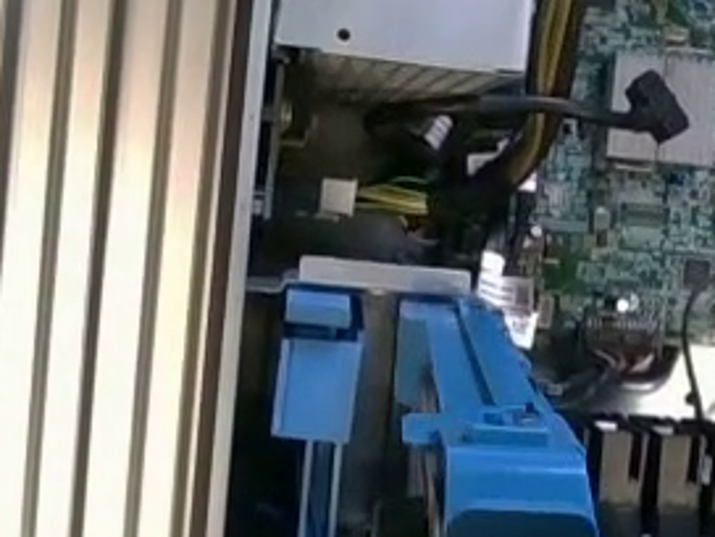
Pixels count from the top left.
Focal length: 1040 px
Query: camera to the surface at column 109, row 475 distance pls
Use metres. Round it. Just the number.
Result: 0.43
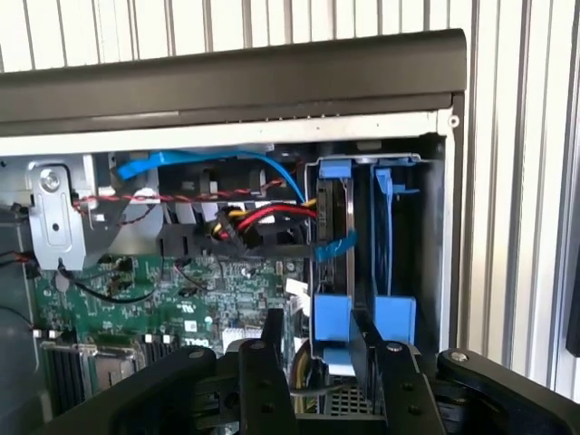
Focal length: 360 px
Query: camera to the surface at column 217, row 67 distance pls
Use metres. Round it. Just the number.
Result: 0.17
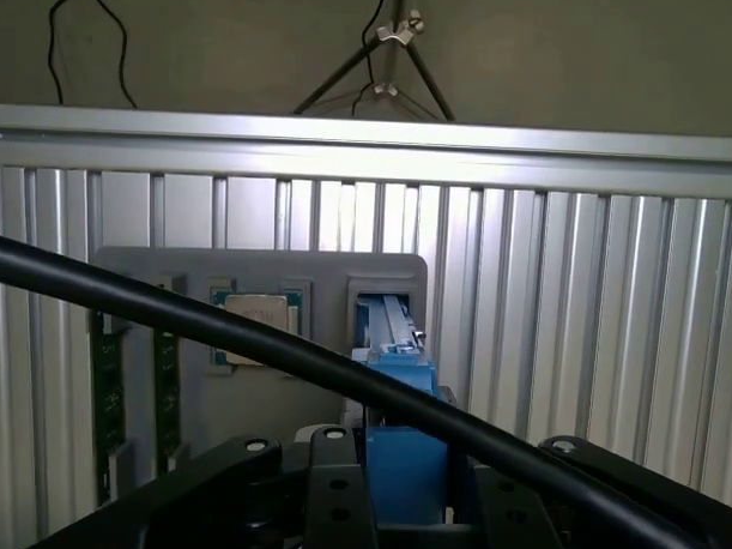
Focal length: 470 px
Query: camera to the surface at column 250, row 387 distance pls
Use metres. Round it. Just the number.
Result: 0.29
